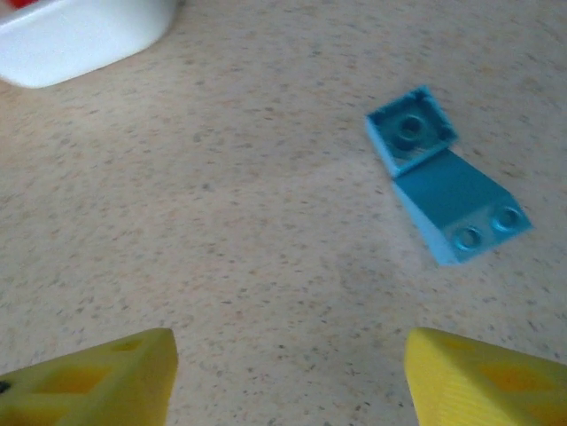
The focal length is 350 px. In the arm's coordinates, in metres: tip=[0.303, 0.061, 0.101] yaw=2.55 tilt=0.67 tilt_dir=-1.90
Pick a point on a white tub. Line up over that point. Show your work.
White tub: pixel (54, 40)
Going straight down, the gripper lands at: (324, 314)
Gap right in the image ~ -0.138 m
Gap up in the image ~ 0.148 m
Image right, in the arm's axes = (cos(yaw), sin(yaw)) = (cos(2.55), sin(2.55)) = (-0.830, 0.558)
Image up, in the arm's axes = (-sin(yaw), cos(yaw)) = (-0.558, -0.830)
Move = gap right * image right + gap up * image up = -0.138 * (-0.830, 0.558) + 0.148 * (-0.558, -0.830) = (0.032, -0.200) m
Target = tip + move = (0.303, 0.061) + (0.032, -0.200) = (0.335, -0.139) m
Length of the move = sqrt(0.032**2 + (-0.200)**2) = 0.203 m
Lined up before moving (within 0.02 m)? 0.203 >= 0.02, so no
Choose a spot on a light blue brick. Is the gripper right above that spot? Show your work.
Light blue brick: pixel (463, 213)
Going straight down, the gripper lands at: (324, 314)
Gap right in the image ~ 0.062 m
Gap up in the image ~ 0.043 m
Image right, in the arm's axes = (cos(yaw), sin(yaw)) = (cos(2.55), sin(2.55)) = (-0.830, 0.558)
Image up, in the arm's axes = (-sin(yaw), cos(yaw)) = (-0.558, -0.830)
Move = gap right * image right + gap up * image up = 0.062 * (-0.830, 0.558) + 0.043 * (-0.558, -0.830) = (-0.075, -0.001) m
Target = tip + move = (0.303, 0.061) + (-0.075, -0.001) = (0.228, 0.060) m
Length of the move = sqrt((-0.075)**2 + (-0.001)**2) = 0.075 m
Lined up (within 0.02 m)? 0.075 >= 0.02, so no
